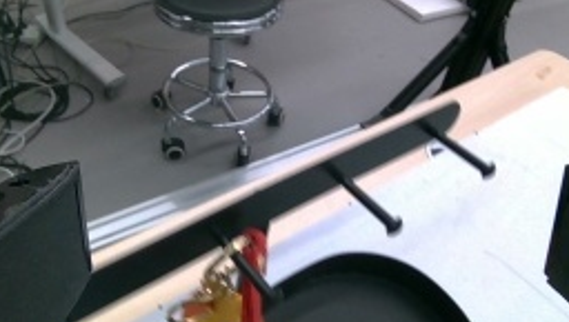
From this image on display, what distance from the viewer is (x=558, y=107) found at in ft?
2.045

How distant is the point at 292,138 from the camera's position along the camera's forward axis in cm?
148.9

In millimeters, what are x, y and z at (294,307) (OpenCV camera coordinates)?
(7, 115, 379)

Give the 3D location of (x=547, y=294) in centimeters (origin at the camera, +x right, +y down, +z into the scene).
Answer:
(22.5, 11.4, 41.8)

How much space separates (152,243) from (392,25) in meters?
2.072

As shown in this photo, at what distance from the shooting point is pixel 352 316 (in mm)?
380

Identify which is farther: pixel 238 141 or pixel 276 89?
pixel 276 89

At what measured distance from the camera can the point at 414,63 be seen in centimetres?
188.5

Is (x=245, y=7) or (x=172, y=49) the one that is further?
(x=172, y=49)

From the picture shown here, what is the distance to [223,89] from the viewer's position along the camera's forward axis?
140.9 cm

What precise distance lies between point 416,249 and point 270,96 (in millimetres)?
1045

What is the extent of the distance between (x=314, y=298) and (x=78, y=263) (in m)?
0.317

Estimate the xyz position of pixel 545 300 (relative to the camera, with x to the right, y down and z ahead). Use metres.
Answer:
(0.220, 0.118, 0.413)

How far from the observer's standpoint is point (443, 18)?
85.98 inches

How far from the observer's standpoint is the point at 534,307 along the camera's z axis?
40.7 centimetres

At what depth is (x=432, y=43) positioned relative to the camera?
201.3cm

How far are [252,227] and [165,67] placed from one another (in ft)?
5.128

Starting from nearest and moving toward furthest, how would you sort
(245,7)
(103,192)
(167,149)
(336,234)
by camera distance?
(336,234), (245,7), (103,192), (167,149)

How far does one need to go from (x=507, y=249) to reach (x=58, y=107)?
136.8 centimetres

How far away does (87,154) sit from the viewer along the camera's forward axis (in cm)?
133.6

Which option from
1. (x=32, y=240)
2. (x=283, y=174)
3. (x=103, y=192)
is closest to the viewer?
(x=32, y=240)

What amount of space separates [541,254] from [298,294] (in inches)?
9.21

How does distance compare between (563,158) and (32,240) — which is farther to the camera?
(563,158)
